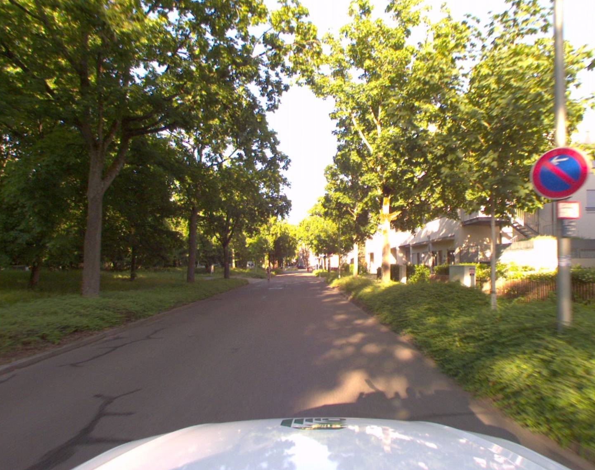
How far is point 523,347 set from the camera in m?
4.46

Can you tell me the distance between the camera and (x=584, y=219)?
1133 inches

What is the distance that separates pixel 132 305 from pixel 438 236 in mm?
25319

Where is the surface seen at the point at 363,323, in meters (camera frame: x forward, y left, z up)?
(10.52, -1.76, -2.35)

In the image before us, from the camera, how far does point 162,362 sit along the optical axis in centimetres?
641

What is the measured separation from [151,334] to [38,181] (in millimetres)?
9839

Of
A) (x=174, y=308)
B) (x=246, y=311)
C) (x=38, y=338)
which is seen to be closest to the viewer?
(x=38, y=338)

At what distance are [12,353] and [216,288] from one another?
15.9 metres

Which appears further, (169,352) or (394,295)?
(394,295)

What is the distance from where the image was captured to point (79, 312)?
9850 millimetres

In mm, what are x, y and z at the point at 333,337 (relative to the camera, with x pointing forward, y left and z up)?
(8232, -758, -2135)

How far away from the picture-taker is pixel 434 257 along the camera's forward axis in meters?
34.6

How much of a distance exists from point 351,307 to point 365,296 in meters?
1.34

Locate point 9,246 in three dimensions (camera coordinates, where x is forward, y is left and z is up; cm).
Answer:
(1573, 1107, -49)

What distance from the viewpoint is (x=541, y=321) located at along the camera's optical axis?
4.87m

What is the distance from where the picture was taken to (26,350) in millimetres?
7293

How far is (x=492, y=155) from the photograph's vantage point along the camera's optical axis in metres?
7.77

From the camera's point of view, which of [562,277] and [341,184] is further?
[341,184]

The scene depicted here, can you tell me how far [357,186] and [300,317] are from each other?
20.5 metres

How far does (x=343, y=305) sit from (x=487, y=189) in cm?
857

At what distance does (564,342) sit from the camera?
418 centimetres

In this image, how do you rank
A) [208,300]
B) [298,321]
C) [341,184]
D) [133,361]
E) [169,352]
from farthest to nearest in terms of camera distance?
[341,184]
[208,300]
[298,321]
[169,352]
[133,361]

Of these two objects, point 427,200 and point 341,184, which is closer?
point 427,200
